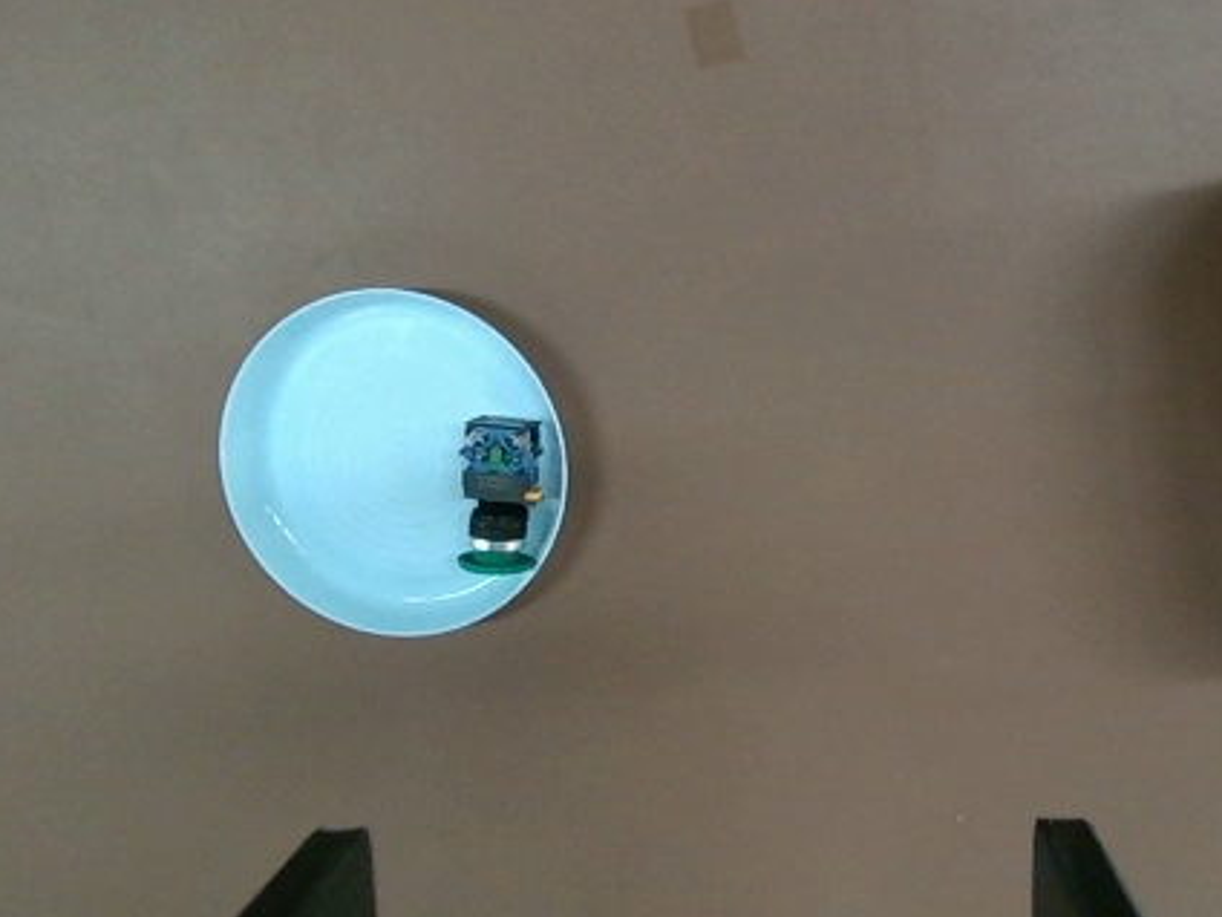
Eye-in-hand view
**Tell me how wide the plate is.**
Roughly 7.3 inches.

